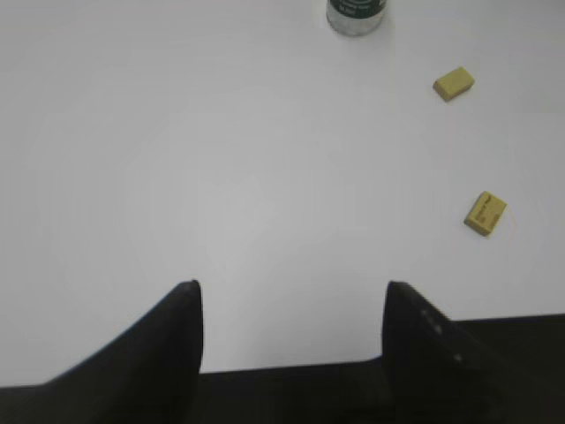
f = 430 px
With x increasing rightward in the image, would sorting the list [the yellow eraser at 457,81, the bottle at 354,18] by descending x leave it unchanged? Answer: Yes
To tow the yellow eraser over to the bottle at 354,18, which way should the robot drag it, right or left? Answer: Left
